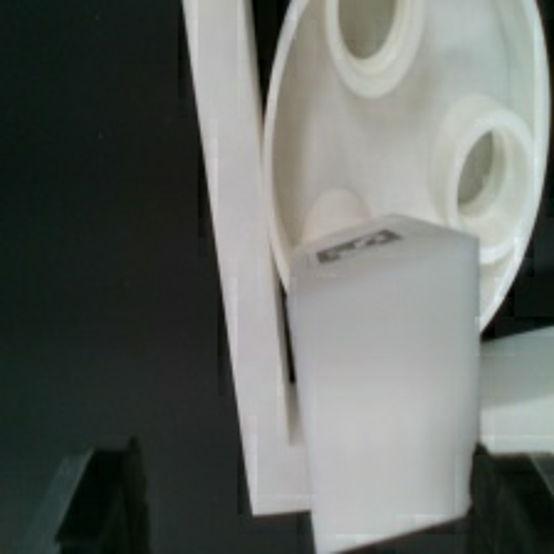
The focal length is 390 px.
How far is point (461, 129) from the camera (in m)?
0.148
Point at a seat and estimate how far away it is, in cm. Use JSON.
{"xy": [409, 124], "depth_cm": 16.3}
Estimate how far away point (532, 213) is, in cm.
14.6
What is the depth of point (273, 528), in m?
0.211
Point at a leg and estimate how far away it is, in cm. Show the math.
Position in the image: (384, 347)
Endpoints: (300, 391), (477, 371)
Apparent size = √((477 − 300)² + (391 − 371)²) = 178 px
Actual size ≈ 3.5 cm
Depth = focal length × actual size / apparent size = 390 × 3.5 / 178 = 7.7 cm
